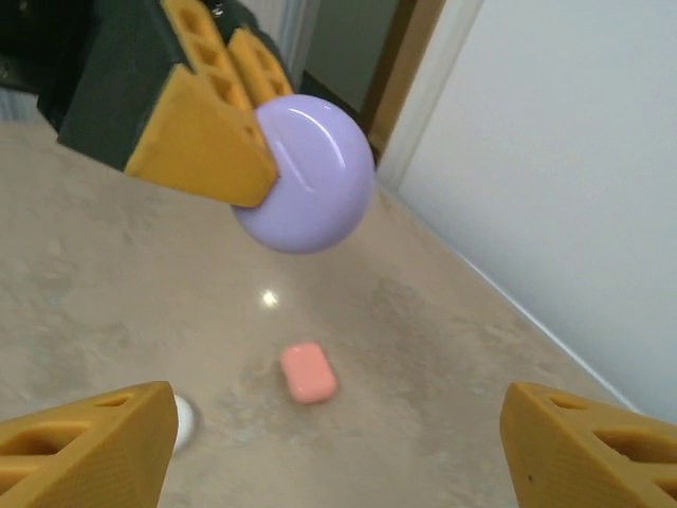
What is the distance between the camera and the spot at x=231, y=185?
Answer:
I'd say 12.3 cm.
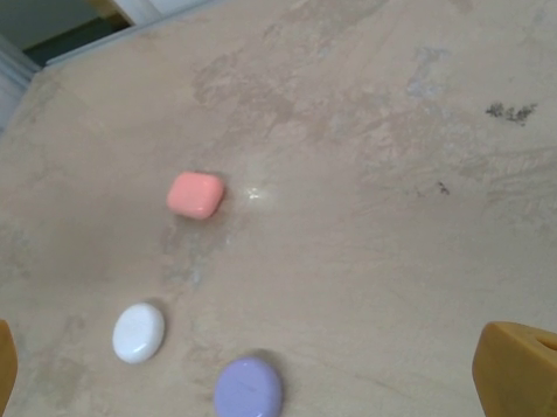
What is the distance between the camera and the spot at x=556, y=82?
Answer:
I'd say 33.3 cm.
